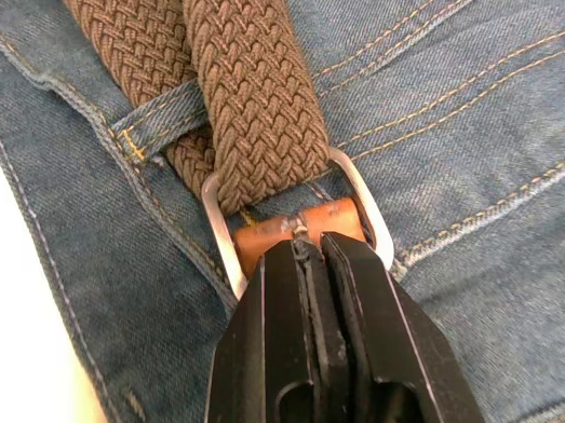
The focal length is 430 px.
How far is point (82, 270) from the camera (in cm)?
11.5
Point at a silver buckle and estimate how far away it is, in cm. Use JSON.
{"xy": [365, 204], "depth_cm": 11.7}
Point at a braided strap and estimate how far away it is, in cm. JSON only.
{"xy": [265, 113], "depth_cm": 11.2}
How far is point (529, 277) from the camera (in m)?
0.118
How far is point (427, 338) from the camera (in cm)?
6.4
